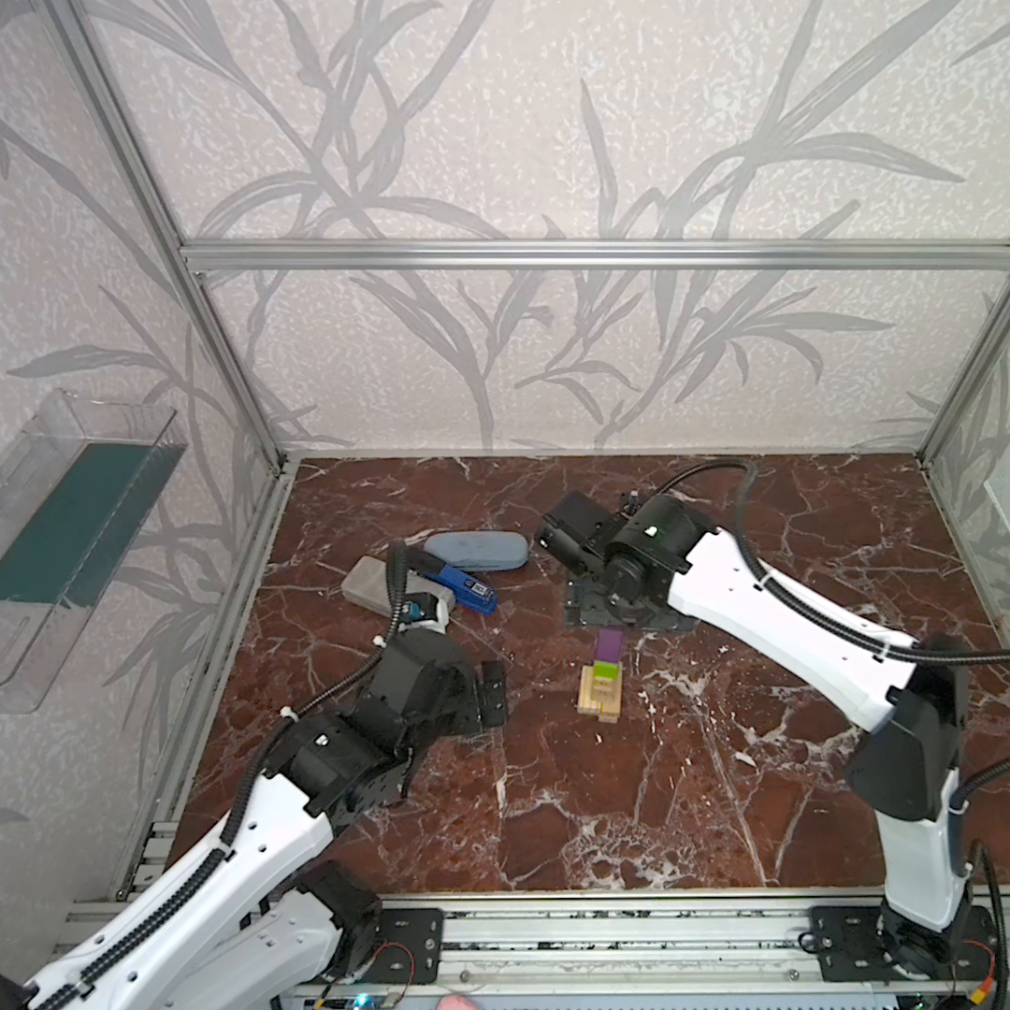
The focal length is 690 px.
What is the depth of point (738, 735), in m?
0.915
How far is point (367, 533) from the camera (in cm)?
113.3
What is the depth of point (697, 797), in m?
0.859
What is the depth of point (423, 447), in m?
1.280
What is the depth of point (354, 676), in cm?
58.5
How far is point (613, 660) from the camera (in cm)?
85.0
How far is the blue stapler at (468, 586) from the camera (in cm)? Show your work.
Actual size ≈ 10.3 cm
Edge pixels: (443, 562), (492, 611)
Size in the image = sqrt((492 - 443)^2 + (611 - 562)^2) = 69 px
Depth = focal length * actual size / size in the image = 690 * 10.3 / 69 = 103.0 cm
